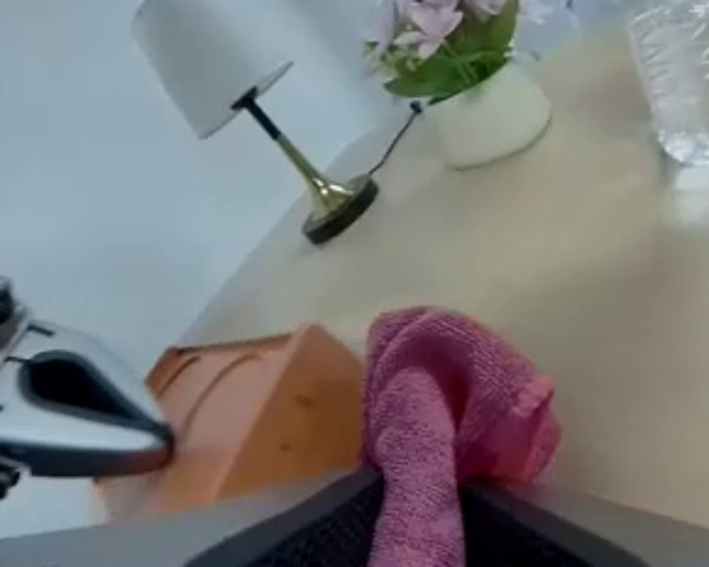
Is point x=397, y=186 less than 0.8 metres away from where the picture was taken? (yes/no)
Yes

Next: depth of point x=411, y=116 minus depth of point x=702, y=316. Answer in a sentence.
The gap is 0.667 metres.

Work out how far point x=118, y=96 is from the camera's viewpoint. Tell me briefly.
About 0.678 metres.

